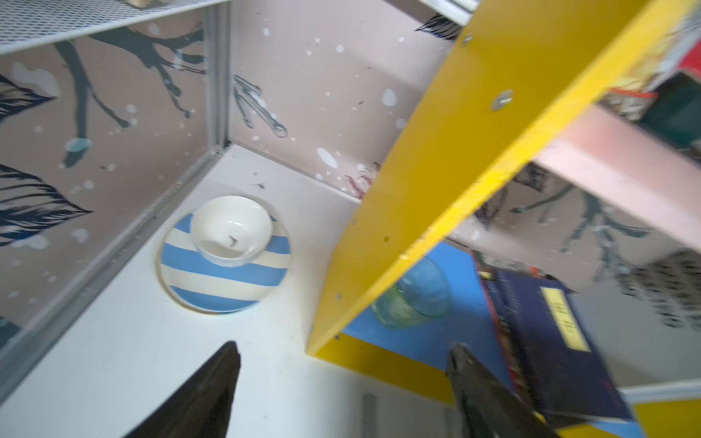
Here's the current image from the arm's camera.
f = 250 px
point (444,226) range from camera (cm): 15.6
sensor-to-point (318,347) distance (cm): 36.0
closer: point (508,23) or point (422,286): point (508,23)
point (444,226) ↔ point (318,347) distance (cm): 28.8
camera depth of point (524,231) (cm): 71.1
nearer the camera, point (524,46) or point (480,319): point (524,46)
dist point (480,319) to point (524,46) (cm): 36.2
